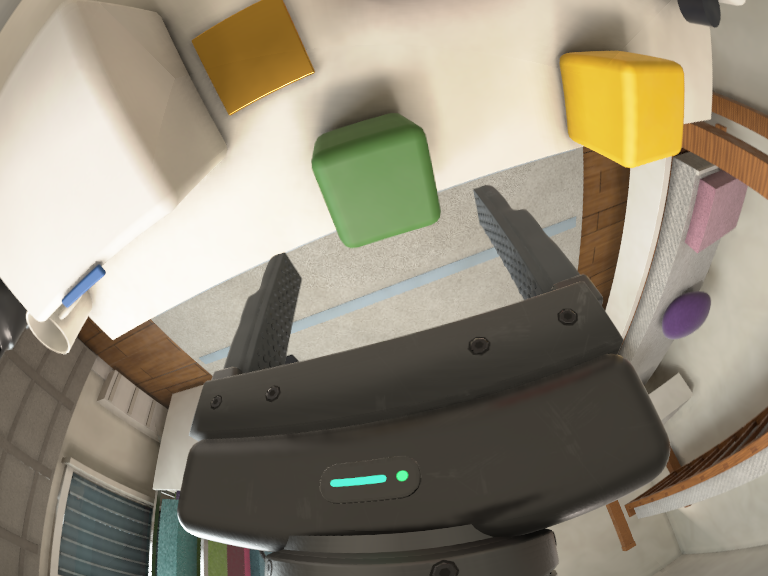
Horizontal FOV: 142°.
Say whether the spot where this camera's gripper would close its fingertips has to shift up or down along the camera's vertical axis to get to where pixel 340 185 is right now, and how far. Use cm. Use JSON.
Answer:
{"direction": "up", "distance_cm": 4.9}

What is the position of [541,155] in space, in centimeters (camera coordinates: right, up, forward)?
(18.8, 15.8, 31.4)

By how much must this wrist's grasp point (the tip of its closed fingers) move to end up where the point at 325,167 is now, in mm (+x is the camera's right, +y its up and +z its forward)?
(-40, 60, 55)

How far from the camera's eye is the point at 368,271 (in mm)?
1424

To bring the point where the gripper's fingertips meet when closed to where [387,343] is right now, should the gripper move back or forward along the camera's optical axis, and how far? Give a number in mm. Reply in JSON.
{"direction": "back", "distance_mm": 81}

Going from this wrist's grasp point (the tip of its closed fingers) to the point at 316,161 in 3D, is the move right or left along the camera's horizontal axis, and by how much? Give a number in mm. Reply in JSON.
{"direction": "left", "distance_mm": 47}

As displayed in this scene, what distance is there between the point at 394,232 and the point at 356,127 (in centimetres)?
9.8

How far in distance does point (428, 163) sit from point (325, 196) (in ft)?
0.270

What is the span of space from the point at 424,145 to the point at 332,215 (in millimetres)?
89

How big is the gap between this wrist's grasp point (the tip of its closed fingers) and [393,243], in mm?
1210

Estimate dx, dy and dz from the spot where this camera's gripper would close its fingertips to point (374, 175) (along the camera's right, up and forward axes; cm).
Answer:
(-0.5, 5.6, 6.5)

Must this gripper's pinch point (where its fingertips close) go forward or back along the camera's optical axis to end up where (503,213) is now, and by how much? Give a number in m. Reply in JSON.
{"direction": "back", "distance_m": 0.039}

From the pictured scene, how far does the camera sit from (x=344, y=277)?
142.3 centimetres

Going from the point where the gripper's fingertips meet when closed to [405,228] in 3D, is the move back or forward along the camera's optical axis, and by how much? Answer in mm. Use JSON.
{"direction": "forward", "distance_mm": 99}

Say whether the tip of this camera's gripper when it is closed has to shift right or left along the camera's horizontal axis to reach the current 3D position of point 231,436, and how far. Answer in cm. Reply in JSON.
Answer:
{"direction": "left", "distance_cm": 3.7}

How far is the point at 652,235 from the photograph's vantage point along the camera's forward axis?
101.9 centimetres

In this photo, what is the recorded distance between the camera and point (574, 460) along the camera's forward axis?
0.124 feet

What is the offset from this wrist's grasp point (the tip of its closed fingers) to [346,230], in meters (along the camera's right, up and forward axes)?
(-0.028, 0.020, 0.091)

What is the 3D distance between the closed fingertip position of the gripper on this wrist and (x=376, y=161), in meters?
0.087

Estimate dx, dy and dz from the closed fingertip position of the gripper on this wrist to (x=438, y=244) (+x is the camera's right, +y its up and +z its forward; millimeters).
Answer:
(250, 172, 1238)
